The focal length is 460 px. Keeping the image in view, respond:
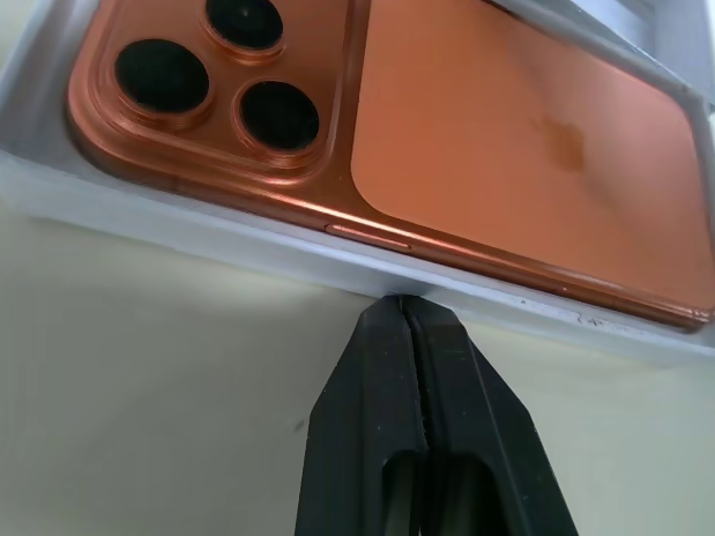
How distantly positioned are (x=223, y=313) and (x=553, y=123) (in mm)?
94

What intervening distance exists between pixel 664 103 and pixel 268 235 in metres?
0.143

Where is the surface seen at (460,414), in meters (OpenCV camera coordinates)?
(0.014, 0.019, 0.060)

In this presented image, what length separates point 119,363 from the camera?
0.081m

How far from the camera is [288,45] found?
3.50 inches

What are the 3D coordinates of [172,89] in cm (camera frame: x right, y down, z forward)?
(-3.0, -2.9, 7.4)

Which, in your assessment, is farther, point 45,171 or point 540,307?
point 540,307

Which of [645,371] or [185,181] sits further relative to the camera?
[645,371]

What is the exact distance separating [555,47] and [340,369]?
0.379 ft

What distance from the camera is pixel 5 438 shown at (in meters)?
0.072

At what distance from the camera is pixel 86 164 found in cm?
7.5

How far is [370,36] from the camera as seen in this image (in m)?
0.099

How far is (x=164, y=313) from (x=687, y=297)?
0.407ft

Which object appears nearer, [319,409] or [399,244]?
[319,409]

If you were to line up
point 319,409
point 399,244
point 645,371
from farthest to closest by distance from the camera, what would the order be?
point 645,371
point 399,244
point 319,409

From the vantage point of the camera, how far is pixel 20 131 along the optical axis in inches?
2.93

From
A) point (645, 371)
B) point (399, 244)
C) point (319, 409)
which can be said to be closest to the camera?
point (319, 409)

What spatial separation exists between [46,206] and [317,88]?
0.053 meters

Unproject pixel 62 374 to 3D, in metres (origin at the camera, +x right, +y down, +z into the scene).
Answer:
(-0.051, 0.018, 0.078)

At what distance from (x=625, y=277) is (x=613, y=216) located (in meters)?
0.016

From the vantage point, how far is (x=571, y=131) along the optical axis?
0.119 metres

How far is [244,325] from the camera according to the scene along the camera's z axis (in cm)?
9.0

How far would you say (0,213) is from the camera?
8.0 centimetres
